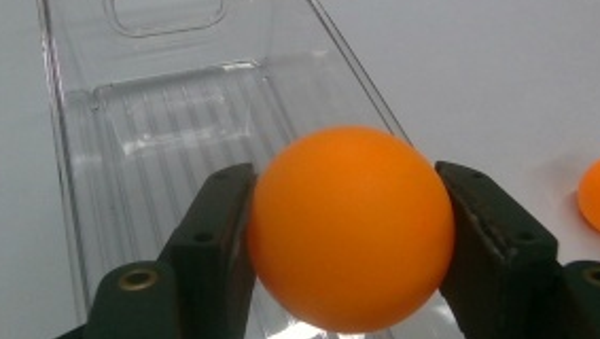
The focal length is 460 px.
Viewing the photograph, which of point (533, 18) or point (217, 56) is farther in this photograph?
point (533, 18)

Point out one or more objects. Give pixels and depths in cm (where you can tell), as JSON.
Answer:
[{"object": "orange ball", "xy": [353, 229], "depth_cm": 6.9}, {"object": "clear bin", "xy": [170, 130]}]

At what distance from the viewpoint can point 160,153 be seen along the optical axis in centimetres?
22.0

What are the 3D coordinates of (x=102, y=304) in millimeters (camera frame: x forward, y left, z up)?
(59, 26, -17)

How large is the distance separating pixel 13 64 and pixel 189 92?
9.4cm

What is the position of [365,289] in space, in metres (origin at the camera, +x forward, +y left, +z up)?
(0.070, -0.010, -0.018)

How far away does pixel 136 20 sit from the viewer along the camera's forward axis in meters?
0.218

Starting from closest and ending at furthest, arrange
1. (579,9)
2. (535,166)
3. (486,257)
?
(486,257), (535,166), (579,9)

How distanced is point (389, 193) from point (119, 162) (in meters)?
0.175

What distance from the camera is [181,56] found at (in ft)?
0.797

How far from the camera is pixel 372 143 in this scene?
0.249ft

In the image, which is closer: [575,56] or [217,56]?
[217,56]

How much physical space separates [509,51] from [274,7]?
16.4 centimetres

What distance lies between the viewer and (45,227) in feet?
0.637

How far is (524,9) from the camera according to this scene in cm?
32.5

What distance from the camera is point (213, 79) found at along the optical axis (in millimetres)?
251

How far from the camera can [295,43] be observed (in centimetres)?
24.5
